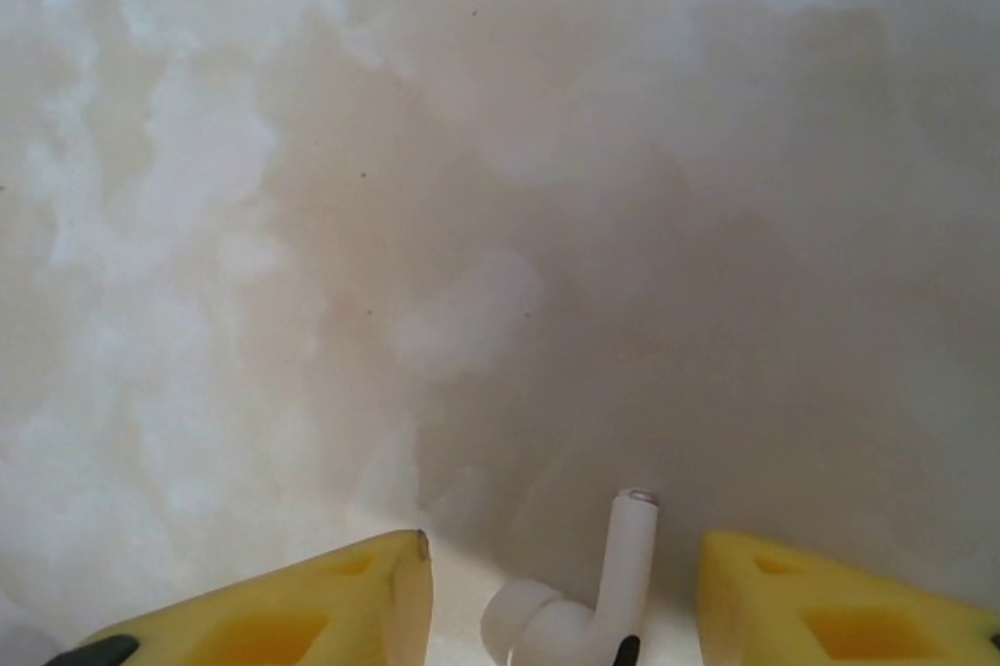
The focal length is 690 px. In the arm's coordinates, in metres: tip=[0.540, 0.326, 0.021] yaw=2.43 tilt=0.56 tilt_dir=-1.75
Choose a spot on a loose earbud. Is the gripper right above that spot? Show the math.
Loose earbud: pixel (563, 640)
Going straight down, the gripper lands at: (573, 553)
Offset right in the image ~ 0.000 m
Offset up in the image ~ -0.009 m
Image right, in the arm's axes = (cos(yaw), sin(yaw)) = (cos(2.43), sin(2.43)) = (-0.757, 0.653)
Image up, in the arm's axes = (-sin(yaw), cos(yaw)) = (-0.653, -0.757)
Move = offset right * image right + offset up * image up = 0.000 * (-0.757, 0.653) + (-0.009) * (-0.653, -0.757) = (0.006, 0.007) m
New position = tip + move = (0.540, 0.326) + (0.006, 0.007) = (0.546, 0.333) m
Length of the move = sqrt(0.006**2 + 0.007**2) = 0.009 m
Lined up (within 0.02 m)? 0.009 < 0.02, so yes
